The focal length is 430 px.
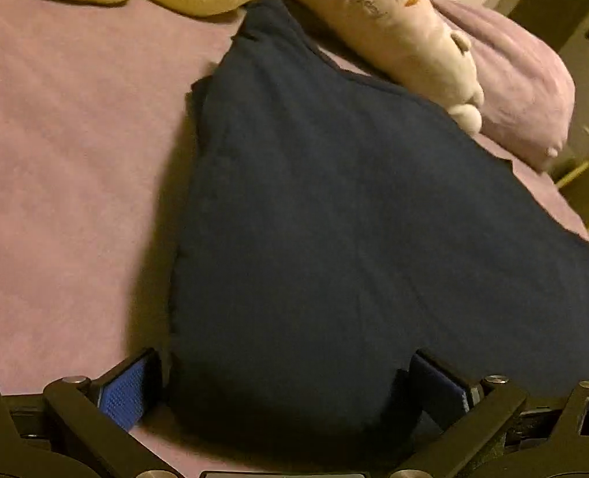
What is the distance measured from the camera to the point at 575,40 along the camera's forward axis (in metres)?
2.437

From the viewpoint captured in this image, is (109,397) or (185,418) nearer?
(109,397)

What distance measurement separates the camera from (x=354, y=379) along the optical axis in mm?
134

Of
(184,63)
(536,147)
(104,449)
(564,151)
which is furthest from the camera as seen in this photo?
(564,151)

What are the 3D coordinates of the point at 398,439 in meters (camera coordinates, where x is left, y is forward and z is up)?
(-0.035, 0.131, -0.067)

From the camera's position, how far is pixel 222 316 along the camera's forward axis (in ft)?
0.422

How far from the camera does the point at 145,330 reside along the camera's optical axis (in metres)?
0.152

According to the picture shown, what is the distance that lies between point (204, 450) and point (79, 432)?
65mm

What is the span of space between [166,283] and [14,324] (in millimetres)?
66

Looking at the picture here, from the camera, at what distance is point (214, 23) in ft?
1.399

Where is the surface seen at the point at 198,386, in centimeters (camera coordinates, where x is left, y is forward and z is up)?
(2.8, 11.7, -4.2)

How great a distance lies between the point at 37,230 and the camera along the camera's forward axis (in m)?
0.151

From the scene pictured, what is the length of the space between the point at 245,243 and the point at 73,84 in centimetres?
17.1

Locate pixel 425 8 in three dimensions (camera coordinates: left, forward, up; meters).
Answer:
(-0.191, 0.546, 0.337)

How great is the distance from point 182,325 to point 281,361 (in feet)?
0.104

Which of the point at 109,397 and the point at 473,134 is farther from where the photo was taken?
the point at 473,134

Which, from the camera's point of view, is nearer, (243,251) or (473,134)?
(243,251)

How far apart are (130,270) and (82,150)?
7.6 centimetres

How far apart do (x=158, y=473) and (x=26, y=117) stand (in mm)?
200

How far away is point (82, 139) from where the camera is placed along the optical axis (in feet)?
0.656

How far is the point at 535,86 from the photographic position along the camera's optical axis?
742 mm

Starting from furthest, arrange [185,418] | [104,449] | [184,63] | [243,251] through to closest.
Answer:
[184,63], [243,251], [185,418], [104,449]

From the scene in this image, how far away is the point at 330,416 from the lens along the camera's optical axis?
125mm
